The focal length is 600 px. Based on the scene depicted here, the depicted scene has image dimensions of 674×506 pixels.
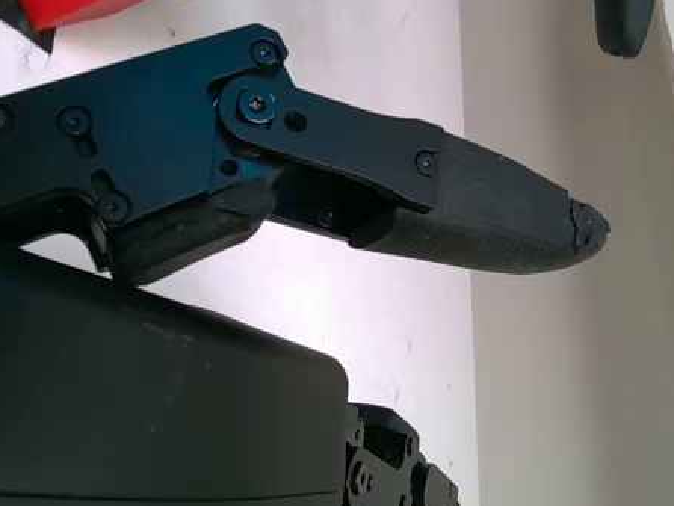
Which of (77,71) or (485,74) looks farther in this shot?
(485,74)

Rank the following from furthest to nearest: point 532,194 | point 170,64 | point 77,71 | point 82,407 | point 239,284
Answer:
point 239,284
point 77,71
point 532,194
point 170,64
point 82,407

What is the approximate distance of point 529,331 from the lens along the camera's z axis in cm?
76.0

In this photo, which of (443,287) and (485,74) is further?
(485,74)

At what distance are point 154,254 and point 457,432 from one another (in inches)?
19.65

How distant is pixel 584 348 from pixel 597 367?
26 mm

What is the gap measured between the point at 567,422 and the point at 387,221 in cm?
69.4

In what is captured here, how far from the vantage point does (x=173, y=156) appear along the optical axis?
0.081 meters

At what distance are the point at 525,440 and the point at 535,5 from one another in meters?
0.607

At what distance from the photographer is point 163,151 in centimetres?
8.1

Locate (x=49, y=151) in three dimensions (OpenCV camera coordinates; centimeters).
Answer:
(-3.8, -1.3, 7.5)

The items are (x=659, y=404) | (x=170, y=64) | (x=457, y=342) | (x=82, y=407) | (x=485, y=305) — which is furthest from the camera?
(x=485, y=305)

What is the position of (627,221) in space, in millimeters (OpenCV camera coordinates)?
(352, -40, 742)

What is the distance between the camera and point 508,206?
0.102m

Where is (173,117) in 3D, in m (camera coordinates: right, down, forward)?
(-0.023, -0.019, 0.083)

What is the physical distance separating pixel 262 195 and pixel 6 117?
0.036 metres

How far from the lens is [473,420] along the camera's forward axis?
576 mm

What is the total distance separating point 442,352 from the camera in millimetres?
528

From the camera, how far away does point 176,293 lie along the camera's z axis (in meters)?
0.263

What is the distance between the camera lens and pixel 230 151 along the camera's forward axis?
85mm

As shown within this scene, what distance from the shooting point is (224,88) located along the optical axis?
8.7cm

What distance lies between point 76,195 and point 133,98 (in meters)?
0.016

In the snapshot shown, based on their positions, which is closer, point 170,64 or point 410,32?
point 170,64
